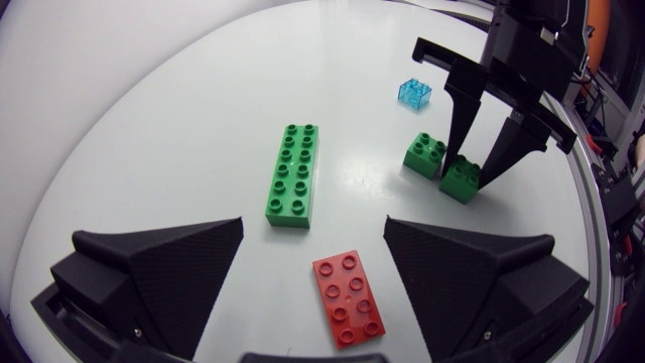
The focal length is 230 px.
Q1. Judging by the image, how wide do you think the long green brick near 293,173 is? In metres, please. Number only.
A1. 0.031

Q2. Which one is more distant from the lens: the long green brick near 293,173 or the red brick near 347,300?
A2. long green brick

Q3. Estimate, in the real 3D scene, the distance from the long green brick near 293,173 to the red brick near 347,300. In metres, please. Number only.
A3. 0.103

